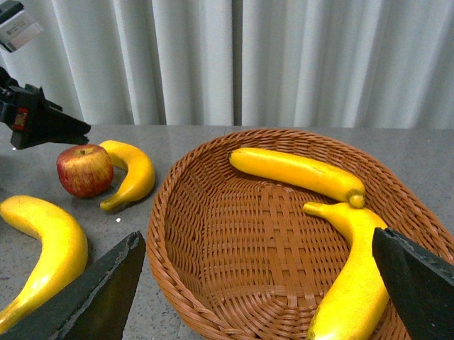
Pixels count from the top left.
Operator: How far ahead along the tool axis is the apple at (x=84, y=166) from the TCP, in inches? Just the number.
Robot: 9.7
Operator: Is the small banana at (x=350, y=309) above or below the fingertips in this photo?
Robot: below
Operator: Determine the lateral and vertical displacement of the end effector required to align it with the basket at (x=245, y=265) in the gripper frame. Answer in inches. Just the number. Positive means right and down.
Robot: (0.4, 5.8)
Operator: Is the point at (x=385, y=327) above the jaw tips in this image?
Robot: no
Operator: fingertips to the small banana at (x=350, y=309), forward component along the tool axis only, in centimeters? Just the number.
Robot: 4.5
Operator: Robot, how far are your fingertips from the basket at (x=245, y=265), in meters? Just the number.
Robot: 0.188
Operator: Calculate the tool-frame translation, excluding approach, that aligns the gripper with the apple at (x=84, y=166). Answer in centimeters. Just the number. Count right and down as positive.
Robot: (-19.6, 10.6)
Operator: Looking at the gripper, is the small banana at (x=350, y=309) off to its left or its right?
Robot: right
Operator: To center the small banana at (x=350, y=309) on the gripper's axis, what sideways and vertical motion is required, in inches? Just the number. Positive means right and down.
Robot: (3.0, 4.3)
